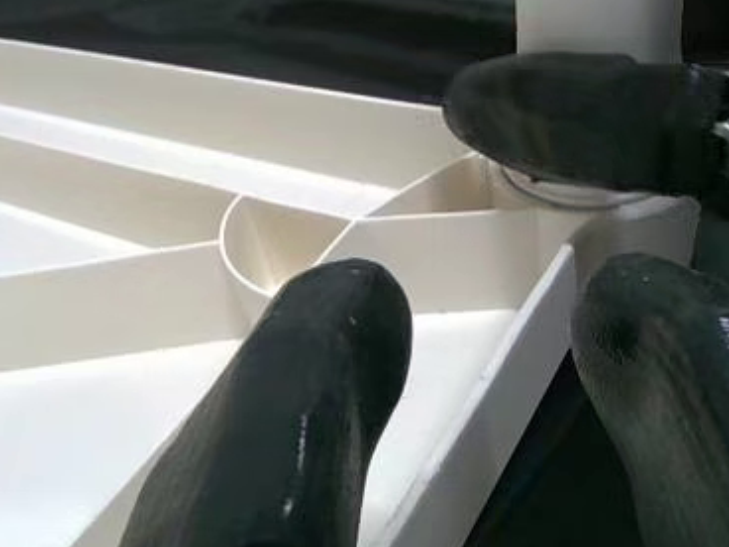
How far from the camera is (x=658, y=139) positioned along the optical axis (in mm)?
148

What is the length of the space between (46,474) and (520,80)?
141 millimetres

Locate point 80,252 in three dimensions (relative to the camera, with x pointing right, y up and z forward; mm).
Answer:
(-87, 6, 251)

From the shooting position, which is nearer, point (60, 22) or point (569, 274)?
point (569, 274)

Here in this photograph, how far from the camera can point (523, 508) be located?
0.532ft

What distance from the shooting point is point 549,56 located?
166 mm

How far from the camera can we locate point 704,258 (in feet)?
0.687

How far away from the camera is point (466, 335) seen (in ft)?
0.637

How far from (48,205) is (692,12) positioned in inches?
8.20

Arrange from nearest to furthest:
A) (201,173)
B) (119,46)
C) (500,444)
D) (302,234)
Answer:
(500,444) < (302,234) < (201,173) < (119,46)

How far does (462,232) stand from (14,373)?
12.7 cm

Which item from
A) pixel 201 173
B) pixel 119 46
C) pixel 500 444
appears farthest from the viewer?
pixel 119 46

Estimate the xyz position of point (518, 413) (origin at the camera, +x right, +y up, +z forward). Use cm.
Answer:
(3.2, -3.0, 16.7)

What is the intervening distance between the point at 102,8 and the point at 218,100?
20.1cm

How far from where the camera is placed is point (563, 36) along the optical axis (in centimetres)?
16.3

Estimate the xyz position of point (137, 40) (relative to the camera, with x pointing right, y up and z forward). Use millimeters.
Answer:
(-106, 109, 382)

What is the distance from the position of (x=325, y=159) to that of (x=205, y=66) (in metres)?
0.123

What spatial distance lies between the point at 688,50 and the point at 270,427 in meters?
0.143

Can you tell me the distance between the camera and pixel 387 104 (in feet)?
0.740

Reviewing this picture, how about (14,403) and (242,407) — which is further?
(14,403)

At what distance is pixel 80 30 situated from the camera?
403 millimetres

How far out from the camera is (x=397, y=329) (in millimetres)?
96

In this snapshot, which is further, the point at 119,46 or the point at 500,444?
the point at 119,46
